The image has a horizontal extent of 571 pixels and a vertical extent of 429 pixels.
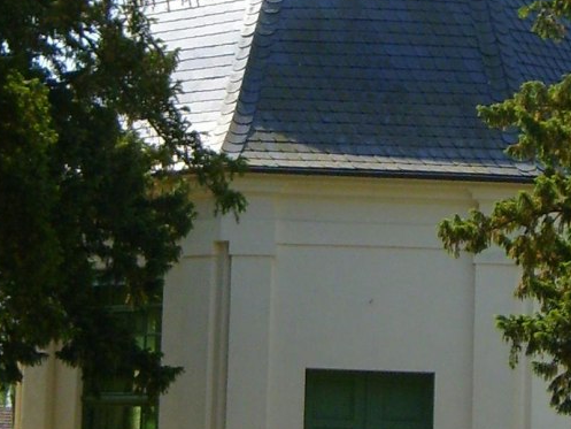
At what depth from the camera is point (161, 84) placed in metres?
11.0

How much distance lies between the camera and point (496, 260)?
18674 mm

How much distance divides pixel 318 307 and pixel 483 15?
4231mm

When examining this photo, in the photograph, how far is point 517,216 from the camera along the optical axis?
1347 cm

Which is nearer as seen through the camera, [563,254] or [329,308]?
[563,254]

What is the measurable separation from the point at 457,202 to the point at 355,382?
7.55 ft

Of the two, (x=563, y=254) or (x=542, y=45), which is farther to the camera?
(x=542, y=45)

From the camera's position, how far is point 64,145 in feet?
45.4

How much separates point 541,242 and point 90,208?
155 inches

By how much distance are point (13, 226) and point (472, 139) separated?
1044cm

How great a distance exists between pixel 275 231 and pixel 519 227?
5214 millimetres

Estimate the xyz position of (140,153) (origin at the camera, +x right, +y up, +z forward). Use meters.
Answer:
(-1.31, 0.55, 15.42)

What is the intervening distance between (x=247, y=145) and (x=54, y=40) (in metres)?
7.80

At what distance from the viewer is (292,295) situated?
61.5 ft

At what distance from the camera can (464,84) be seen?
19.5m

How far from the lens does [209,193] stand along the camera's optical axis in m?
18.9

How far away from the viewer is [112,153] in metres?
15.1

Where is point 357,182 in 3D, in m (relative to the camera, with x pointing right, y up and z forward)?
(0.80, 0.35, 18.64)

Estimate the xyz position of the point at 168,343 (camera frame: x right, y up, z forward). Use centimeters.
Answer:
(-132, -145, 1909)

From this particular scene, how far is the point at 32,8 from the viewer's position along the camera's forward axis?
9.76 meters
